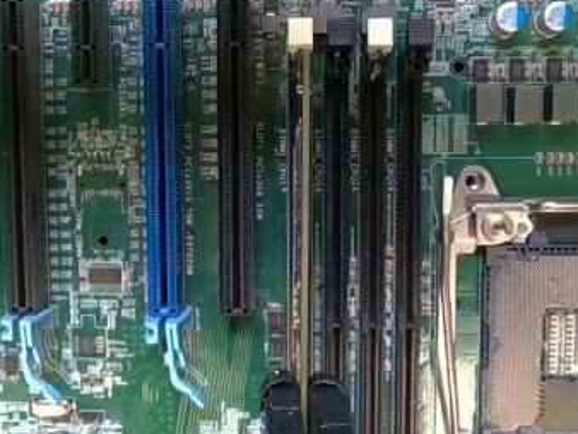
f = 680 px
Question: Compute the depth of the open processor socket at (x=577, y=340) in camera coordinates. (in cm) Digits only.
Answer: 19.9

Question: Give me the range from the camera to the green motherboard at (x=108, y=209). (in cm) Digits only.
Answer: 19.5

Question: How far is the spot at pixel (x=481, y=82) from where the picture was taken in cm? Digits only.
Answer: 19.3

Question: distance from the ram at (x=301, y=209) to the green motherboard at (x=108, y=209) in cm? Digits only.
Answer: 5.7

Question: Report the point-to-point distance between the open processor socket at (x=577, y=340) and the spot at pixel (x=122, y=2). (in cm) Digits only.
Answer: 16.3

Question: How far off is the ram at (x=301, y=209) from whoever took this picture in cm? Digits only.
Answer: 18.9

